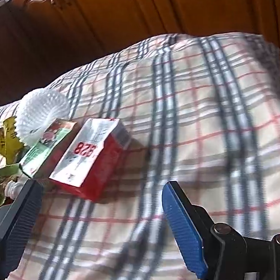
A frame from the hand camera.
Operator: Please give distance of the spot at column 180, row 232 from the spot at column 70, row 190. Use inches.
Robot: 6.0 inches or so.
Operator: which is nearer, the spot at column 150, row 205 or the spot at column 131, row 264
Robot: Should be the spot at column 131, row 264.
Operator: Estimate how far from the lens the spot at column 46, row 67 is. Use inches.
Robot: Close to 52.7 inches.
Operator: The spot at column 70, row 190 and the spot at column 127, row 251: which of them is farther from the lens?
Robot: Farther: the spot at column 70, row 190
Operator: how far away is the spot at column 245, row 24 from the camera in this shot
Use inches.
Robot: The depth is 26.9 inches.
